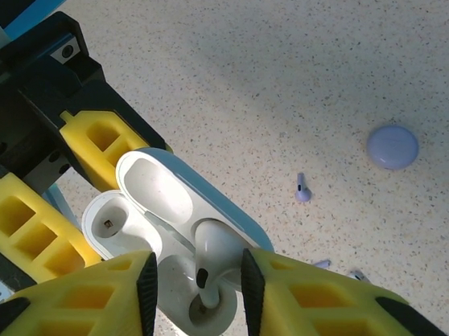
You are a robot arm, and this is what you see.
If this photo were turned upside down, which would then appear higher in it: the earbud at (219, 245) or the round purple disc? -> the earbud
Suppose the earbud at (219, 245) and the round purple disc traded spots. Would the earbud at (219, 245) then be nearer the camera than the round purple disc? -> no
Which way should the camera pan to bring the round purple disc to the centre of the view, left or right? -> right
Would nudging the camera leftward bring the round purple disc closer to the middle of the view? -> no
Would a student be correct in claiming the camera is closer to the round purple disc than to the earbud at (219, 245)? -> no
